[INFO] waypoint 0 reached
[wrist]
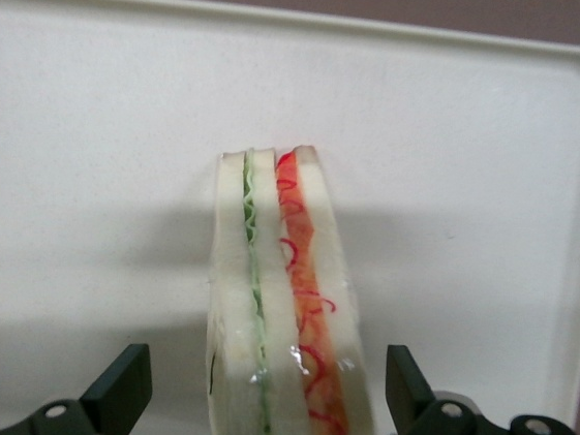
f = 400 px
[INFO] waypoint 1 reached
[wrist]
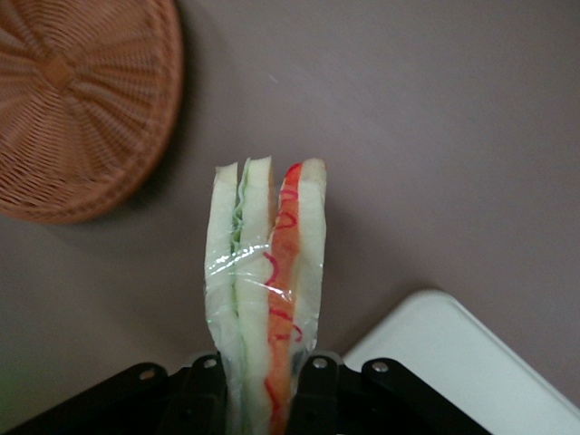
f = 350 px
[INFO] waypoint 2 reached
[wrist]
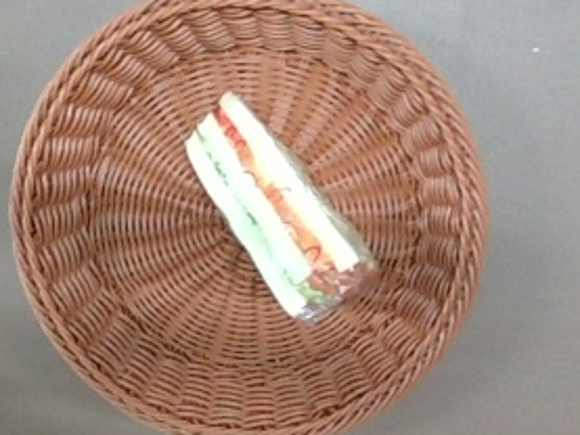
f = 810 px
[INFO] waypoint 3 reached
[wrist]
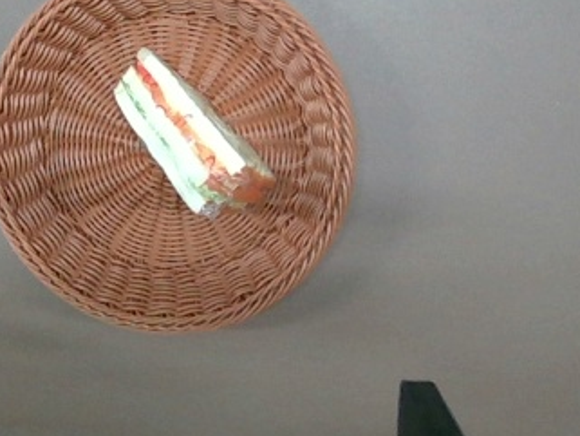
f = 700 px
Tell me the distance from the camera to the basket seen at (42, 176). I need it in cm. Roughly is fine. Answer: About 58 cm
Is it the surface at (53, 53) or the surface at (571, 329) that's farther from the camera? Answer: The surface at (571, 329)
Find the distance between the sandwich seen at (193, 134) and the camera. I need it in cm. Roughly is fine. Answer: About 49 cm
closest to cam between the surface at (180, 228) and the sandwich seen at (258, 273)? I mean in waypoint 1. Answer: The sandwich seen at (258, 273)
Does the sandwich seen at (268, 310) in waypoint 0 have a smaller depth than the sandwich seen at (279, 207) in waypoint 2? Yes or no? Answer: Yes
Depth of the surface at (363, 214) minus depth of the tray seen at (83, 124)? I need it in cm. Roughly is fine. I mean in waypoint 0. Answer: About 3 cm
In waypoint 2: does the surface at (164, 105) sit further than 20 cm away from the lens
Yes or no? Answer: Yes
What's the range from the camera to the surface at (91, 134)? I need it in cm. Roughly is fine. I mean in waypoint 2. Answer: About 53 cm
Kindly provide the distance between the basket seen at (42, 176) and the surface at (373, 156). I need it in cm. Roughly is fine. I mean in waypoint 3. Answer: About 28 cm
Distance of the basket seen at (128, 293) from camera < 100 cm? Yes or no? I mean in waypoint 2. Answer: Yes
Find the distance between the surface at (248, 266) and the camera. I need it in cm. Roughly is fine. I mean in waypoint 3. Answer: About 59 cm
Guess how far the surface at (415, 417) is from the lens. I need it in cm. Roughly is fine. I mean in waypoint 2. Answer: About 58 cm
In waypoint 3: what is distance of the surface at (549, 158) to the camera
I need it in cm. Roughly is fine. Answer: About 60 cm
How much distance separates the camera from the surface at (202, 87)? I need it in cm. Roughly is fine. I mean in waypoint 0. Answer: About 19 cm
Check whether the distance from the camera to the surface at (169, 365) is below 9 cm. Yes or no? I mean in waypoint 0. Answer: No
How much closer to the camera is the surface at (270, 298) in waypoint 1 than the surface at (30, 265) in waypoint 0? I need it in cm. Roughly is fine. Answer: 6 cm
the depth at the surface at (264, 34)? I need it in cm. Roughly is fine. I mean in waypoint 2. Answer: About 51 cm
